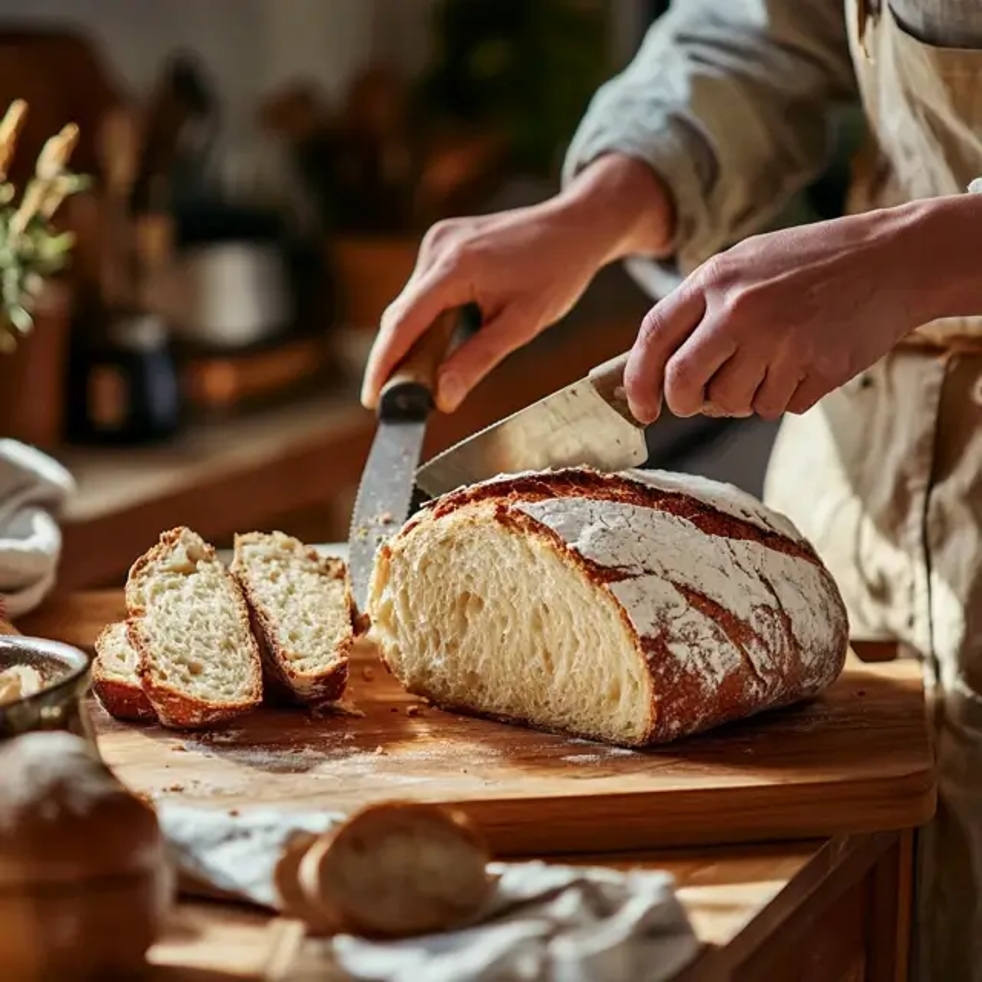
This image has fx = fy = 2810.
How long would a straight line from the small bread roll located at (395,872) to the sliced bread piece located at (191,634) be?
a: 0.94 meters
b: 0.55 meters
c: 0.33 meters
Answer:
c
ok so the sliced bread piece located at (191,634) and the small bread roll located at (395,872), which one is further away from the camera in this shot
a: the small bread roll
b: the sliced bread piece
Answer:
b
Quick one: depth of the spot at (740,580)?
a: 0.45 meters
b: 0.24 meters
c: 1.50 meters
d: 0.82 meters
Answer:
c
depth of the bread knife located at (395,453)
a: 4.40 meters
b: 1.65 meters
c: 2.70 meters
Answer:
b
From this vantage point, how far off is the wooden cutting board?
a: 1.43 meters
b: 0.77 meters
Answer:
a
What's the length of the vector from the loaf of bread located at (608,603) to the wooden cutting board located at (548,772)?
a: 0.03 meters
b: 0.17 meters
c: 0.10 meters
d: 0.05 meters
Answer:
c
